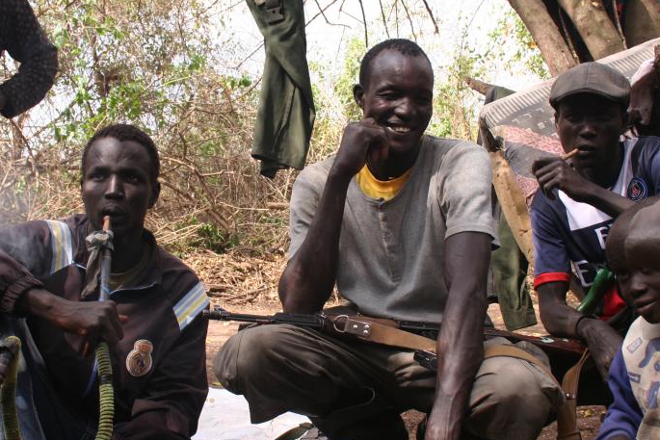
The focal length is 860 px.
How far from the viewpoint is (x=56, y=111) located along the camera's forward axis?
779cm

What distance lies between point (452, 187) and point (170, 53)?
650 cm

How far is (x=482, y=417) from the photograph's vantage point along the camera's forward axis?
225cm

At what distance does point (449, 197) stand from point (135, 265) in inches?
39.2

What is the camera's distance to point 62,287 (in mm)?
2557

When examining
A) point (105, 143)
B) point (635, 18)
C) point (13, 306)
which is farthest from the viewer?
point (635, 18)

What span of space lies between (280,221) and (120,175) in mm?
5161

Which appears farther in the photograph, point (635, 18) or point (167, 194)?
point (167, 194)

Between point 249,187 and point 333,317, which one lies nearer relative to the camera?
point 333,317

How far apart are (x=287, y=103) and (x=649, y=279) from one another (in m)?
2.56

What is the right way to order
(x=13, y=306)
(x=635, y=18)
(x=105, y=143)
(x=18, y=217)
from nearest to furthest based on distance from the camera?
(x=13, y=306) → (x=105, y=143) → (x=635, y=18) → (x=18, y=217)

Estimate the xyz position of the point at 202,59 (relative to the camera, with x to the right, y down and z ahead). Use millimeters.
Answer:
(-1175, -1486, 7893)

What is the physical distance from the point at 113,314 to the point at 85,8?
18.6 feet

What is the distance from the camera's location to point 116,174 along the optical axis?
2.60 metres

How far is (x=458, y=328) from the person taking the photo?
2292mm

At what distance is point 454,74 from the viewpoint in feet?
35.3

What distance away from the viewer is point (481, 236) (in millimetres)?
2430

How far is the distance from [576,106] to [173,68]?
5745 millimetres

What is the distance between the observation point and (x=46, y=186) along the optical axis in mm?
7273

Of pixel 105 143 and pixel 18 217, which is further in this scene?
pixel 18 217

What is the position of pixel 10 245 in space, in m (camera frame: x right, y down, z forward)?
(-0.95, 0.07, 2.53)

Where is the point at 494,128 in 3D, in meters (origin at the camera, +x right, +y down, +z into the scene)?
(0.76, -0.42, 4.01)

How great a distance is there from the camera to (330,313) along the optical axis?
2.62 meters
